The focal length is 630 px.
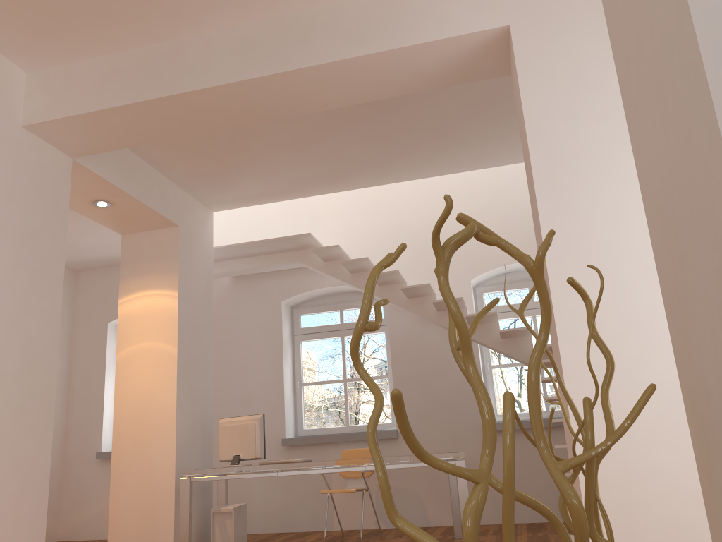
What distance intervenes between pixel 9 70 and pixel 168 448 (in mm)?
3228

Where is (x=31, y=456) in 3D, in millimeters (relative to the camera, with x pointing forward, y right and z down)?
(3834, -2021, 1135)

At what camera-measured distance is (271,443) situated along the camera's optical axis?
7218mm

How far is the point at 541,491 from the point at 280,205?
14.8 feet

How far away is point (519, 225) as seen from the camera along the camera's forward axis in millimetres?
7169

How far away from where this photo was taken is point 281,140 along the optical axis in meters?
5.33

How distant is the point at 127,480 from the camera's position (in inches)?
215

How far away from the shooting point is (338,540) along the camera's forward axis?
602 cm

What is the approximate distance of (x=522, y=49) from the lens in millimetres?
3377

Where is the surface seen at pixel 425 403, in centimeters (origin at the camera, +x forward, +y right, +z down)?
(691, 71, 146)

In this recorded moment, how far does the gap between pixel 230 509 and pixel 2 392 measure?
2362mm

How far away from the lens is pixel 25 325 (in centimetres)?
393

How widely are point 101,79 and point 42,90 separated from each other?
441 mm

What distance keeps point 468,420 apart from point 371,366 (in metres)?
2.76

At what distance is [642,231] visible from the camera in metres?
2.98

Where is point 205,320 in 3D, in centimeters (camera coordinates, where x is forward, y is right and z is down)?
(628, -156, 49)

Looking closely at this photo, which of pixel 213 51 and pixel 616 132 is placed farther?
pixel 213 51

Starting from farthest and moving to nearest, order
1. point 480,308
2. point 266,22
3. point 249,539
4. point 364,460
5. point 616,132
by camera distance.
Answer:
point 480,308, point 249,539, point 364,460, point 266,22, point 616,132

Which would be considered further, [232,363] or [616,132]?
[232,363]

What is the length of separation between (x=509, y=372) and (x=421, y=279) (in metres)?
2.45

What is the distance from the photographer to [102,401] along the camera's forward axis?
788 cm

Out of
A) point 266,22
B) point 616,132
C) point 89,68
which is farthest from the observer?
point 89,68
